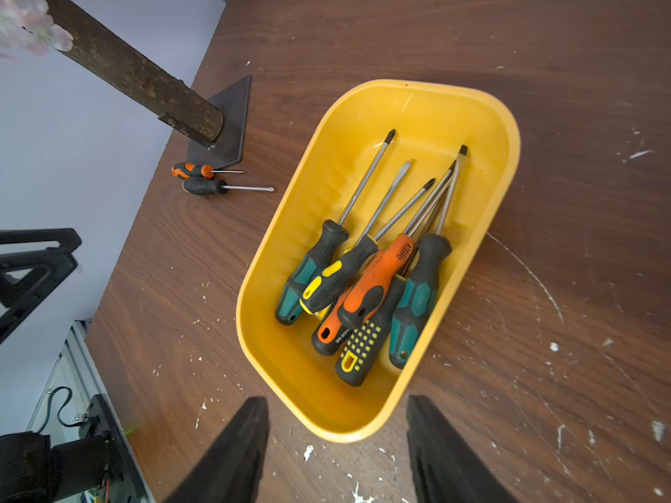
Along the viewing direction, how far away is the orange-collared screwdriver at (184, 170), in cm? Looks like 45.9 cm.
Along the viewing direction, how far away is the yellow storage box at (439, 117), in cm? Looks like 23.0 cm.
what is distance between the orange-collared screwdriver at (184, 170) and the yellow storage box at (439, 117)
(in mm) I'd say 395 mm.
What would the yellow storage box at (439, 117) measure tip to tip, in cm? around 25.0 cm
